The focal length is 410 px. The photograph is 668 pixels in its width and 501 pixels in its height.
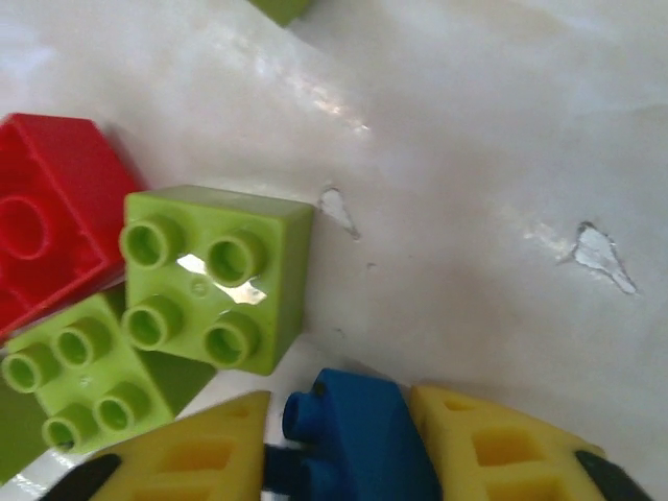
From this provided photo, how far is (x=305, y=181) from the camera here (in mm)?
88

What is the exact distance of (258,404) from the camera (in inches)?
3.19

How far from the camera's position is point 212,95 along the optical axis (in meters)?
0.087

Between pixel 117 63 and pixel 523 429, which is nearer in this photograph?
pixel 523 429

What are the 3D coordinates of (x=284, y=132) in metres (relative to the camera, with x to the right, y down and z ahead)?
(-0.010, -0.026, 0.086)

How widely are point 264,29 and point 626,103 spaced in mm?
69

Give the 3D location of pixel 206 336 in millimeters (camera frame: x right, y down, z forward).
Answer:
(-24, 15, 76)

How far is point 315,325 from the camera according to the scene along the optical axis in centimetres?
9.6

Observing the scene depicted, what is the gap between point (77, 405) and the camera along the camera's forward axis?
9.1 centimetres

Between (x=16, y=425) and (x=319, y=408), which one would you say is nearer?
(x=319, y=408)

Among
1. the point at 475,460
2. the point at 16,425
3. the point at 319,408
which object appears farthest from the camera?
the point at 16,425

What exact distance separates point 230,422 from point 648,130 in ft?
0.299

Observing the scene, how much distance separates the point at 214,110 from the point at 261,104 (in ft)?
0.036

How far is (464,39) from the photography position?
0.246 feet

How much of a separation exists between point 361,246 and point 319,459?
0.146 ft

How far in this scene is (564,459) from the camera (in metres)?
0.061

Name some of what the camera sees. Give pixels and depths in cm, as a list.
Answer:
- lime green brick (214, 277): 7.2 cm
- blue brick (353, 445): 7.6 cm

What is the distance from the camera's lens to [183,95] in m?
0.089
